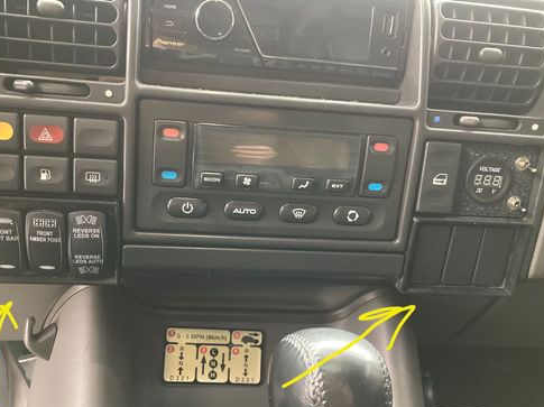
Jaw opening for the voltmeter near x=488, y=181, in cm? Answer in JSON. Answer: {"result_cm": 3.5}
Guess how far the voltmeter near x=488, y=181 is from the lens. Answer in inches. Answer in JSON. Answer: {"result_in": 27.6}
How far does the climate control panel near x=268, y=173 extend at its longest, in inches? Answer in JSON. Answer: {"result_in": 7.0}
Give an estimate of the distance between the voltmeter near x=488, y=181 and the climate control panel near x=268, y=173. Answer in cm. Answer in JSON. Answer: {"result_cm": 15.9}
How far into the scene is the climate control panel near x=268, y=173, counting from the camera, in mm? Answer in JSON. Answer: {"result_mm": 670}
